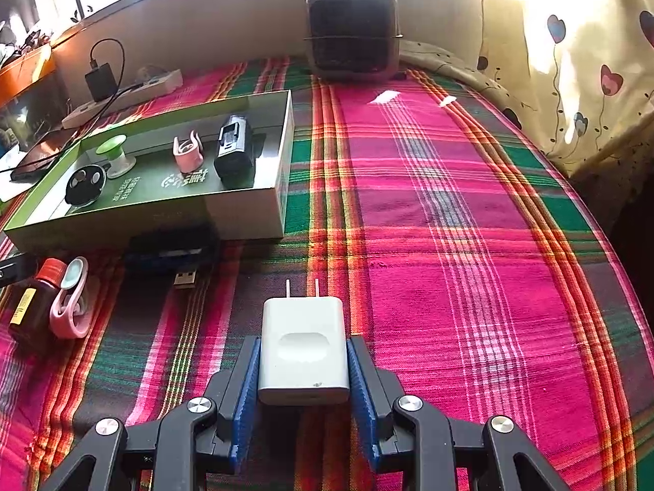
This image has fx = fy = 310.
(1) Is the plaid cloth at (454, 230) on the right-hand or left-hand side of the white charger in this picture?
Solution: right
(2) Which way in the image, up or down, should the robot move the plaid cloth at (454, 230) to put it at the white charger?
Solution: down
(3) Is the white charger thinner than 2 in across?
Solution: yes
(4) Does sliding the white charger across to the plaid cloth at (454, 230) bring it closer to the camera or take it farther from the camera?
Solution: farther
